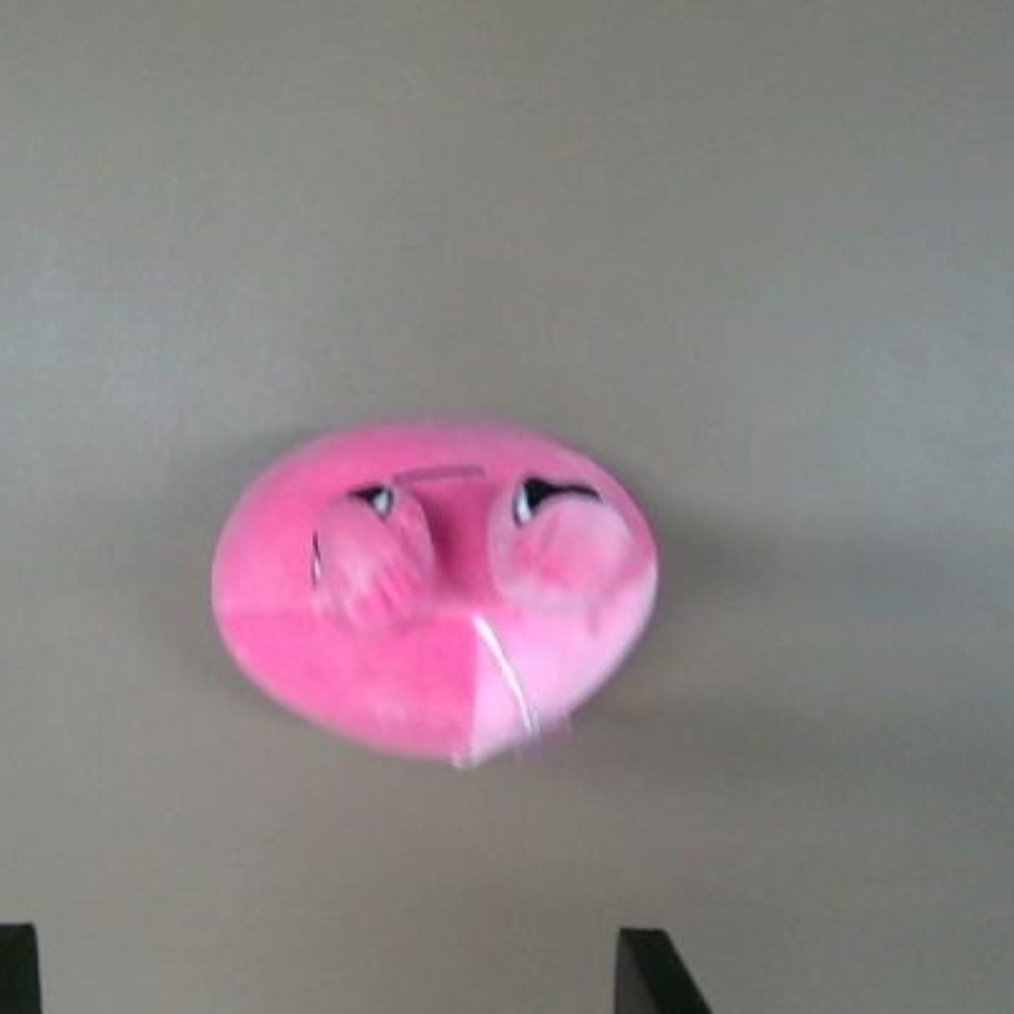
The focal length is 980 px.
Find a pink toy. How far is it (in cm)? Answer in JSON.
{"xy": [435, 581], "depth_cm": 35.1}
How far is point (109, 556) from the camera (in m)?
0.500
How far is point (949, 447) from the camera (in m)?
0.486
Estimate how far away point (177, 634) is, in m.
0.506
